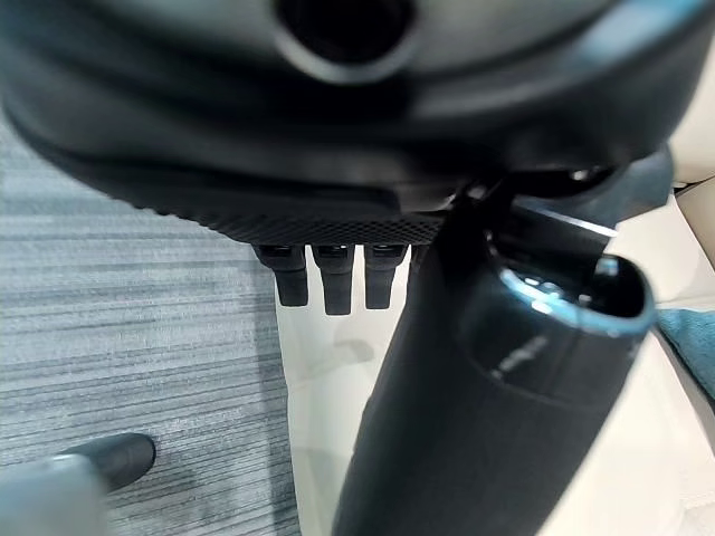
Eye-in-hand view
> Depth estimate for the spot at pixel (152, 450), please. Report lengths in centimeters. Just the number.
53.6
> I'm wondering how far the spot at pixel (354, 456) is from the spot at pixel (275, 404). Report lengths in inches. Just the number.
22.5
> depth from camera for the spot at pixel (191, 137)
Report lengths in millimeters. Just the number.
50
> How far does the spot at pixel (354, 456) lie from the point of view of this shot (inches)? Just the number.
3.8
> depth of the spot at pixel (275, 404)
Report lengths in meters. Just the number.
0.614
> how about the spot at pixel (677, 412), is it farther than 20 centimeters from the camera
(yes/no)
Yes.
